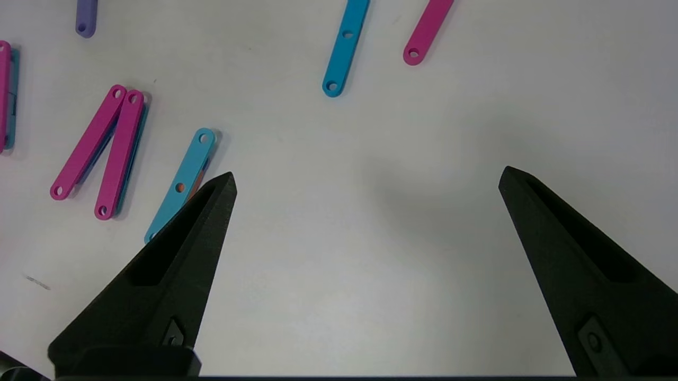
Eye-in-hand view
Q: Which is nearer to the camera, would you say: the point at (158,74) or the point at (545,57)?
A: point at (545,57)
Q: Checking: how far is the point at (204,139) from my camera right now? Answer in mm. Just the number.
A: 318
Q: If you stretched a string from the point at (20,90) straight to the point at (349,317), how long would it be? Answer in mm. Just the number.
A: 429
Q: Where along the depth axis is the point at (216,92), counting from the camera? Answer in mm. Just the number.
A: 331
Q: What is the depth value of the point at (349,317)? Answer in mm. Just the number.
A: 278
